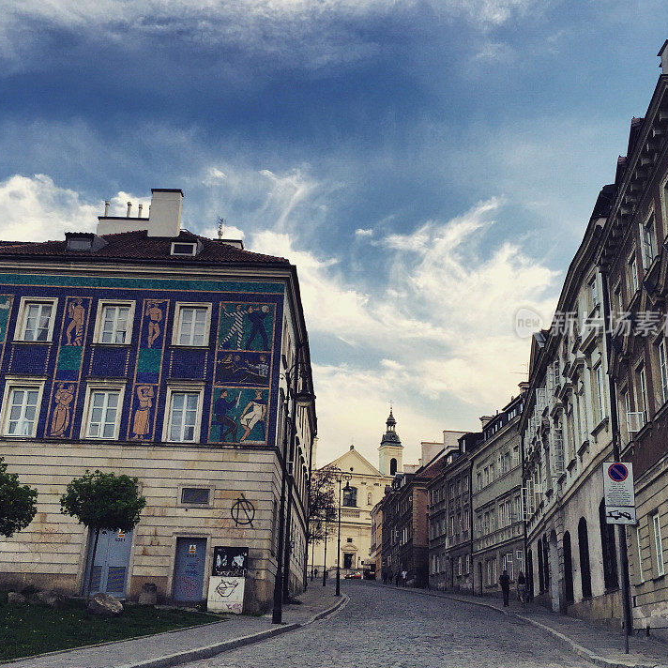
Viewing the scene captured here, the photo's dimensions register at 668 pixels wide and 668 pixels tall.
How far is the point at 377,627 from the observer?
2322 cm

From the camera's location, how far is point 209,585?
29.6 m

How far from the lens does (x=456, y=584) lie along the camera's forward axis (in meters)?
63.4

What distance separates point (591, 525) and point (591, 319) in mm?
6792

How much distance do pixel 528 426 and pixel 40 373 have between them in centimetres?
2654

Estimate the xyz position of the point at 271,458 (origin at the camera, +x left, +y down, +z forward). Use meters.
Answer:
(2.32, 4.62, 31.40)

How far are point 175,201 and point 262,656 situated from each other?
27.4m

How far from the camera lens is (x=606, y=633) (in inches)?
844

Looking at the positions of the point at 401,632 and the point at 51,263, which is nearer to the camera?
the point at 401,632

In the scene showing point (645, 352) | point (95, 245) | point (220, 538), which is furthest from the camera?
point (95, 245)

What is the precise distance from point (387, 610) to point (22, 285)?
19.5m

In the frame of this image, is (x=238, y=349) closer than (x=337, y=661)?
No

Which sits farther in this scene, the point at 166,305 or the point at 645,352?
the point at 166,305

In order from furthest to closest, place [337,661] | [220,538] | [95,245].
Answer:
[95,245]
[220,538]
[337,661]

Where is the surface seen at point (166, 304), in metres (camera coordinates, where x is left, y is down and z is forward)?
(6.71, -1.19, 33.82)

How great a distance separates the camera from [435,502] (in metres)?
74.1

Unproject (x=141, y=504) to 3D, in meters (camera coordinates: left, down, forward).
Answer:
(6.03, 5.33, 26.52)

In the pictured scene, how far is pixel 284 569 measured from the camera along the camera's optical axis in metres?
36.6

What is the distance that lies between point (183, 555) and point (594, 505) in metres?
14.5

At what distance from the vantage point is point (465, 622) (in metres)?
26.5

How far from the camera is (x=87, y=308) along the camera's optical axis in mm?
33878

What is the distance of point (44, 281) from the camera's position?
113 ft

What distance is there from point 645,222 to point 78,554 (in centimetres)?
2233
